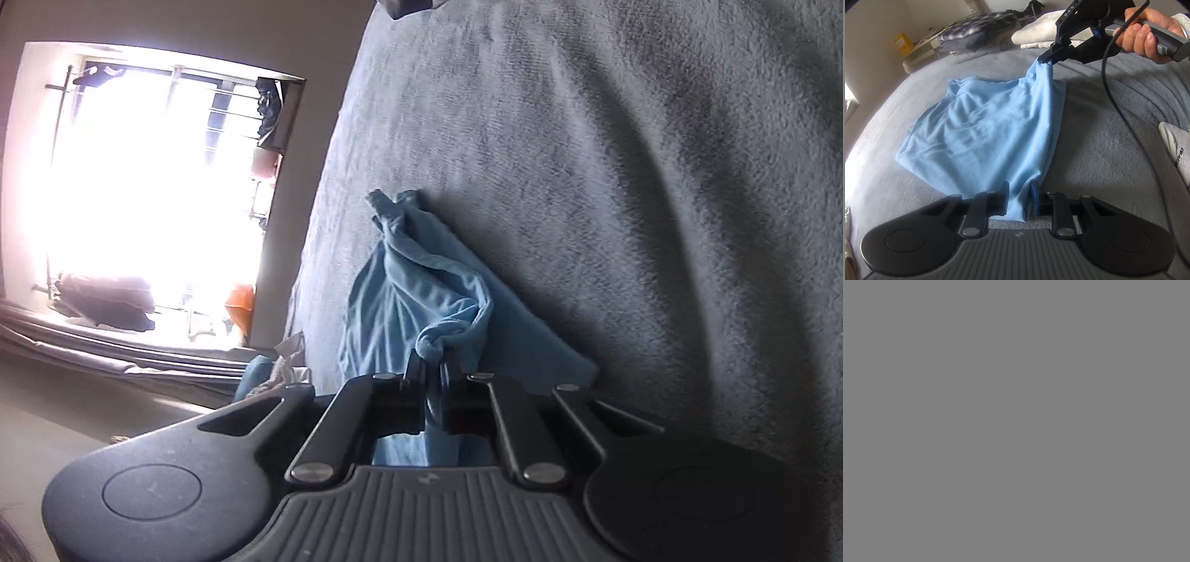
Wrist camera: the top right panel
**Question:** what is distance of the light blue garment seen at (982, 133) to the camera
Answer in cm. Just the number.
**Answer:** 24.3

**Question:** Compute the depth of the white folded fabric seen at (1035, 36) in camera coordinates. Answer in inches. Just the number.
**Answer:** 15.4

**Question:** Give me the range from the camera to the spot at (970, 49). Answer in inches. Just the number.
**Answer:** 18.4

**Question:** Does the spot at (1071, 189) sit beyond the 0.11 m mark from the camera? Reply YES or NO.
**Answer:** YES.

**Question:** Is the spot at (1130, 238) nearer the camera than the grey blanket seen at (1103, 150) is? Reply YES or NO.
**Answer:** YES.

